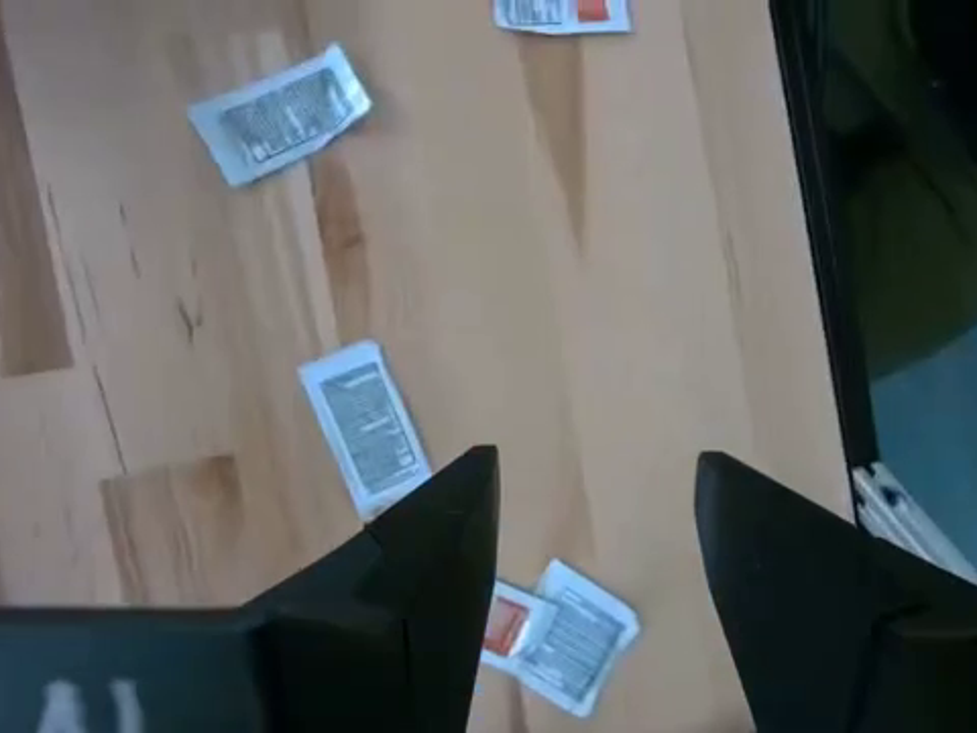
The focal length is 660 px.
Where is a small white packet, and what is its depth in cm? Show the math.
Position in the image: (267, 123)
Opposite edges: (210, 148), (359, 82)
Span in pixels = √((359 − 210)² + (148 − 82)²) = 163 px
Real span ≈ 6.0 cm
Distance = focal length × real span ÷ span in pixels = 660 × 6.0 ÷ 163 = 24.3 cm
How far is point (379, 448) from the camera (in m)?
0.256
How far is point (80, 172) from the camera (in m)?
0.226
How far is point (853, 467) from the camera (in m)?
0.329
